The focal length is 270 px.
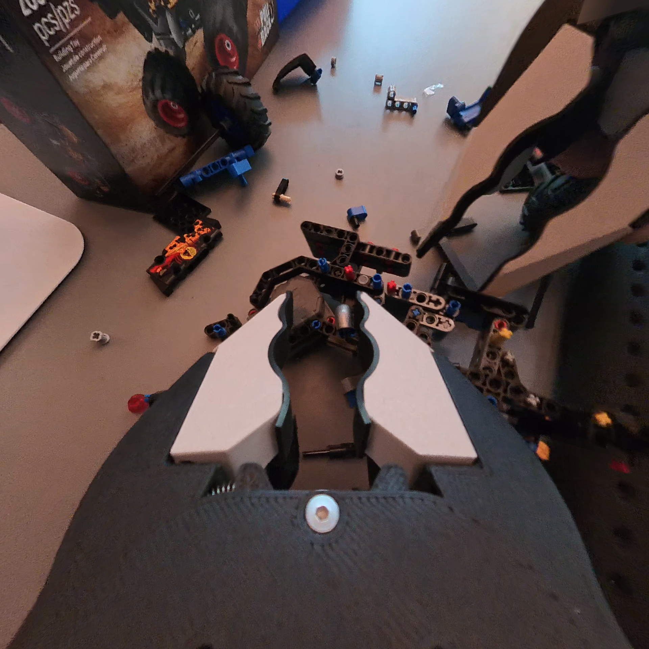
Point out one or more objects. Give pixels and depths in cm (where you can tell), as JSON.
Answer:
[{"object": "flame-printed panel", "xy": [184, 254], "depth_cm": 19.8}, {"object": "loose tyre", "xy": [239, 105], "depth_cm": 19.7}, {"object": "toy box", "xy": [116, 88], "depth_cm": 15.7}, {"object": "silver cylinder", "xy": [343, 316], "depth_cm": 14.2}, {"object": "partly built black toy chassis", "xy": [351, 270]}]

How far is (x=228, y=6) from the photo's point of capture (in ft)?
0.709

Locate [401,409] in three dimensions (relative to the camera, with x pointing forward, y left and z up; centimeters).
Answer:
(7.3, -2.1, -2.3)

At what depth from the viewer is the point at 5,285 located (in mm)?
189

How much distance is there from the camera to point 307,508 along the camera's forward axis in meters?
0.050

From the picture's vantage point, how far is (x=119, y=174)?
0.182 metres

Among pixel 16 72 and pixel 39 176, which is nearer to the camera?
pixel 16 72

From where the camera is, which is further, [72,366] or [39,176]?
[39,176]

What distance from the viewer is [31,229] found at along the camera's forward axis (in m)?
0.205

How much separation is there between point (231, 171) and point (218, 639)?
23.3 cm

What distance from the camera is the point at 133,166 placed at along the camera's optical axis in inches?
7.21

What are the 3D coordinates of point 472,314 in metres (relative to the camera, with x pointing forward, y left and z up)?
(0.152, -0.082, 0.006)

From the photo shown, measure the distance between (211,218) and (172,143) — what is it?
0.063 meters

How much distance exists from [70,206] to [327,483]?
283mm

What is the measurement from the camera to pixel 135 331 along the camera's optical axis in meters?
0.185

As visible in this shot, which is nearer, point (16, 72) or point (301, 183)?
point (16, 72)

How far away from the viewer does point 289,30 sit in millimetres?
307

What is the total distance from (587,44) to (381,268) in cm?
11.6
